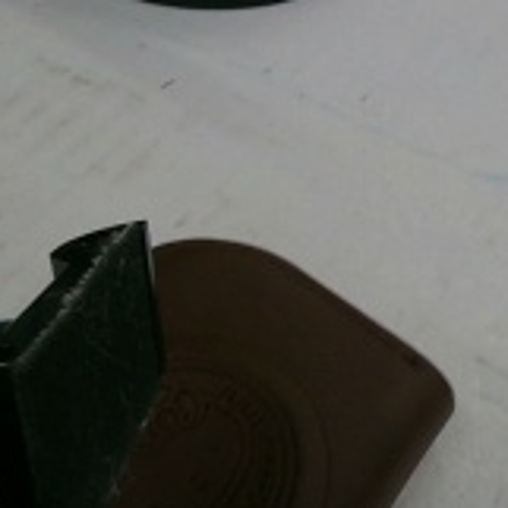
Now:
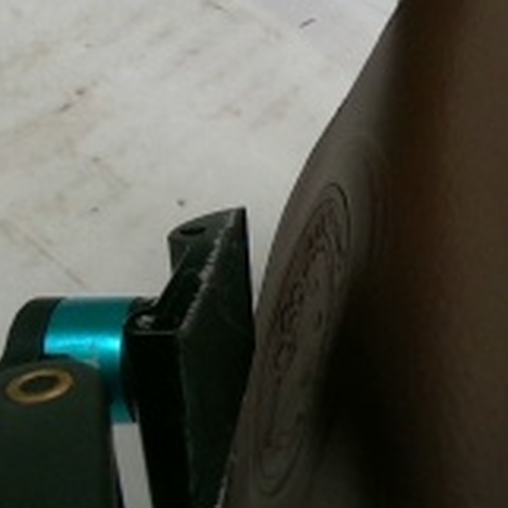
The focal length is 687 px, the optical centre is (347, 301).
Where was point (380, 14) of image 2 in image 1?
[234, 67]
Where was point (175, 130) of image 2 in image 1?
[45, 193]
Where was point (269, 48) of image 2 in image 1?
[133, 111]
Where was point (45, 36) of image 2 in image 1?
out of view
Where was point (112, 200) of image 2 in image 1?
out of view
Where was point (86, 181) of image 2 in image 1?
out of view
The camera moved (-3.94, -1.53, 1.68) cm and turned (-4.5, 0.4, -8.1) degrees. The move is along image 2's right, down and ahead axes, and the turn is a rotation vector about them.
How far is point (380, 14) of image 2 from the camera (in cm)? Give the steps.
Match in image 1: (234, 67)
Lens distortion: small
Without the rotation = (234, 67) rotated by (4.5, -0.4, 8.1) degrees = (265, -10)
Shift in x = 265 - 380 = -115 px
Pixels from centre = 265 - 347 = -82 px
Depth = (focal length × move right - pixels from centre × move ahead) / shift = (687 × (-3.94) - (-82) × 1.68) / (-115) = (-2706.78 - (-137.76)) / (-115) = -2569.02 / (-115) = 22.3 cm
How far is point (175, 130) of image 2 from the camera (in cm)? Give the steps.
Match in image 1: (45, 193)
Lens distortion: small
Without the rotation = (45, 193) rotated by (4.5, -0.4, 8.1) degrees = (56, 94)
Shift in x = 56 - 175 = -119 px
Pixels from centre = 56 - 347 = -291 px
Depth = (focal length × move right - pixels from centre × move ahead) / shift = (687 × (-3.94) - (-291) × 1.68) / (-119) = (-2706.78 - (-488.88)) / (-119) = -2217.9 / (-119) = 18.6 cm
